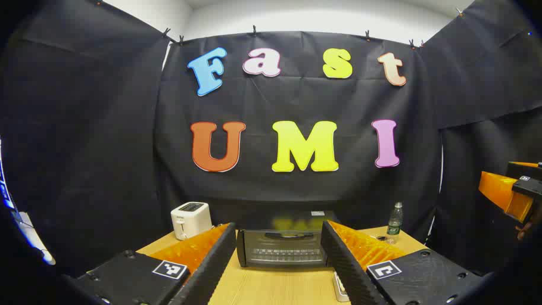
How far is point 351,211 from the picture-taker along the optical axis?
33.88 inches

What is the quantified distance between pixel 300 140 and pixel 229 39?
86.3cm

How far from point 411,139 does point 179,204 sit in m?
1.34

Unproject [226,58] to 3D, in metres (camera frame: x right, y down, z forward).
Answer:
(-0.278, -0.630, 0.988)

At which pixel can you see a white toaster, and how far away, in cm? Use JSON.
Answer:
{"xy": [190, 220], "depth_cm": 65.0}

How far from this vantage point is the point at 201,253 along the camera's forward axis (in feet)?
0.33

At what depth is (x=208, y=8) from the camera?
126.0cm

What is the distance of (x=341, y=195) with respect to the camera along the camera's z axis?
874 millimetres

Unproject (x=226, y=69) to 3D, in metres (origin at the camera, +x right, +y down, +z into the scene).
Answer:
(-0.264, -0.540, 0.983)

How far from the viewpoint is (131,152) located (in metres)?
0.78

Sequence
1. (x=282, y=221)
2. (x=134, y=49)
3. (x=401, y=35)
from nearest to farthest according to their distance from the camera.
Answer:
(x=282, y=221), (x=134, y=49), (x=401, y=35)

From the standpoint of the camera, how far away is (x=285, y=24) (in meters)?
1.11

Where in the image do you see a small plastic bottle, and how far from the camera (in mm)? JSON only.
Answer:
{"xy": [394, 220], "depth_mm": 563}

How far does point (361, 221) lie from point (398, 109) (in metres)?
0.71

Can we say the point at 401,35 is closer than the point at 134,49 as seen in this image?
No

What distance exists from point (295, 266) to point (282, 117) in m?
0.76

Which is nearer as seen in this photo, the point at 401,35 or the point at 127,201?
the point at 127,201

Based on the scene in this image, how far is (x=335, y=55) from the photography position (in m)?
0.94

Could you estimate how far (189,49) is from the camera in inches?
39.79

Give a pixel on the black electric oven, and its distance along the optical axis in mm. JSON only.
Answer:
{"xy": [282, 247], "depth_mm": 497}
